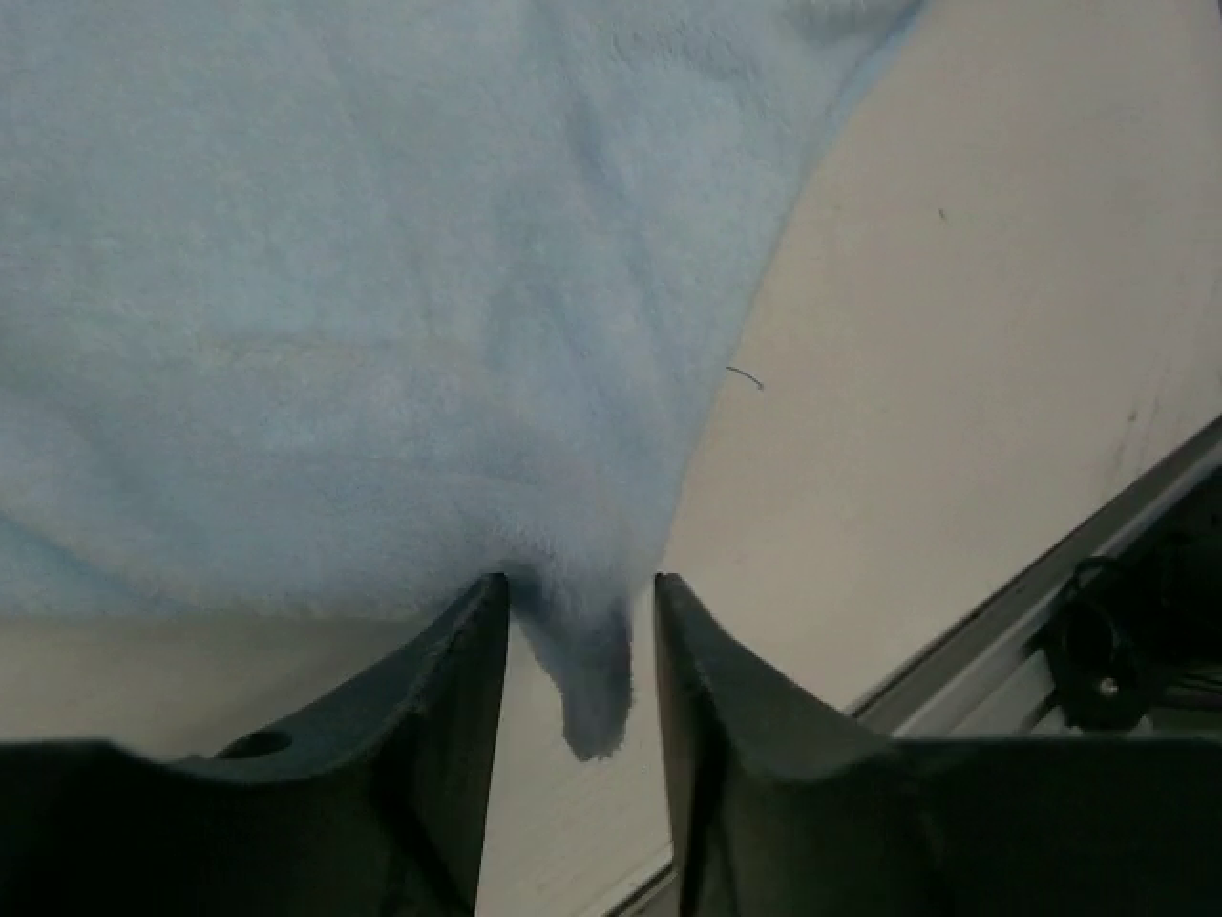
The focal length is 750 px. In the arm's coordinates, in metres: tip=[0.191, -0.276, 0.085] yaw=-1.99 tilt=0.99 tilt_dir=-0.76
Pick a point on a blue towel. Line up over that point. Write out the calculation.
Blue towel: at (379, 281)
Where the gripper would land: (526, 576)
Offset right in the image ≈ -0.030 m
Offset up in the image ≈ 0.075 m
Image right, in the arm's axes = (cos(yaw), sin(yaw)) = (cos(-1.99), sin(-1.99)) = (-0.407, -0.913)
Image up, in the arm's axes = (-sin(yaw), cos(yaw)) = (0.913, -0.407)
Move = offset right * image right + offset up * image up = -0.030 * (-0.407, -0.913) + 0.075 * (0.913, -0.407) = (0.081, -0.003) m
Goal = tip + move = (0.191, -0.276) + (0.081, -0.003) = (0.272, -0.279) m
Distance to move = sqrt(0.081^2 + (-0.003)^2) = 0.081 m
Lined up to begin with (within 0.02 m)? 0.081 >= 0.02, so no
